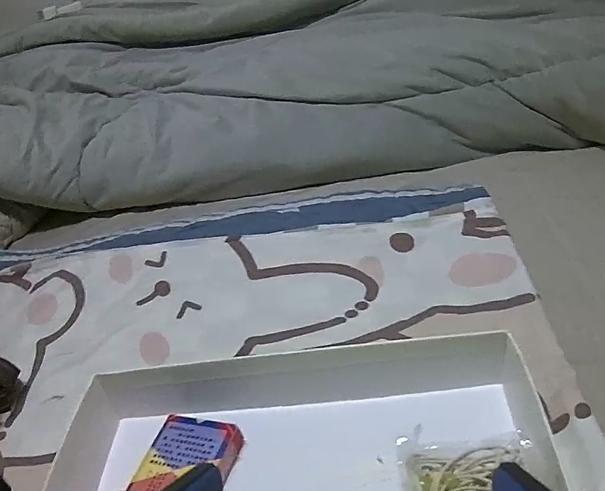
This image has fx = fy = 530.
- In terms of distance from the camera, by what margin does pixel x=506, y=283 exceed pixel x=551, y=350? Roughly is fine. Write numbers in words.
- seventy-five millimetres
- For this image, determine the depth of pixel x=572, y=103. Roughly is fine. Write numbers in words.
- six hundred sixty-four millimetres
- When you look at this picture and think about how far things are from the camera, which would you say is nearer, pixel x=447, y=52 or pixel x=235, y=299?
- pixel x=235, y=299
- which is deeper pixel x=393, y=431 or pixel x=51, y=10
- pixel x=51, y=10
